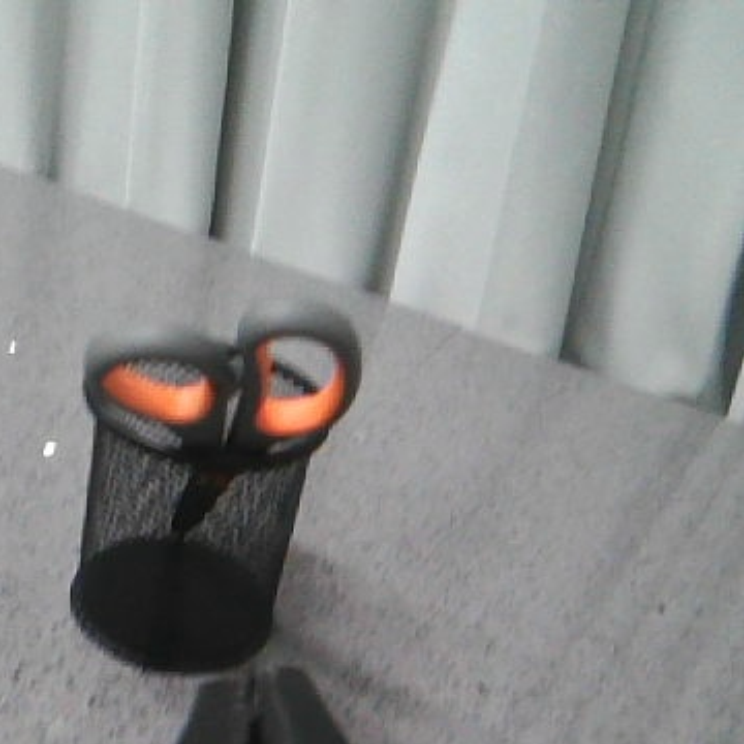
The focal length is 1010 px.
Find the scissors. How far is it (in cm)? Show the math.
Position in the image: (238, 428)
Opposite edges: (135, 440), (335, 311)
Size in the image = sqrt((335 - 135)^2 + (440 - 311)^2) = 238 px
Real size: about 7.3 cm
Depth = focal length * real size / size in the image = 1010 * 7.3 / 238 = 31.0 cm
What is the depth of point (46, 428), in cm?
50.8
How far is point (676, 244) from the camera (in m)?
0.688
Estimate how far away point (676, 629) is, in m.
0.455
